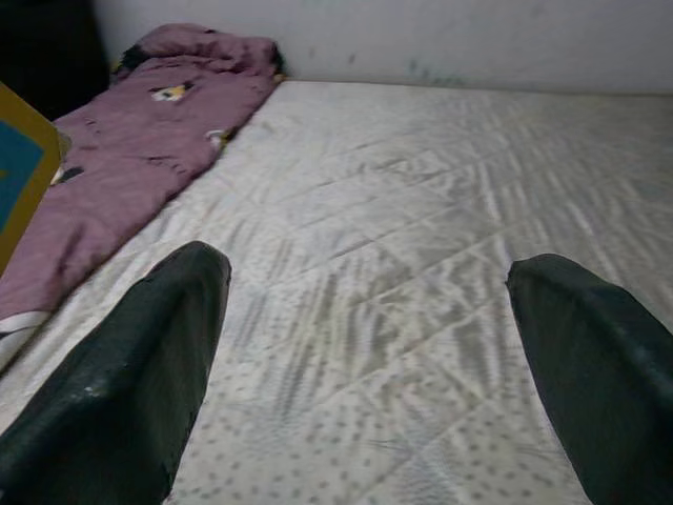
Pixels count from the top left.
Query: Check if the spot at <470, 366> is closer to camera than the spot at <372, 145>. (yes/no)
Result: yes
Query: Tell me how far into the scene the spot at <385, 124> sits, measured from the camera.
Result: 40 inches.
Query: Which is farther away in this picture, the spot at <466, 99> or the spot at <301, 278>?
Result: The more distant is the spot at <466, 99>.
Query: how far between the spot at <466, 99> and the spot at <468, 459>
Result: approx 40 inches
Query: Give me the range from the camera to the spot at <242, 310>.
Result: Somewhere near 22 inches.
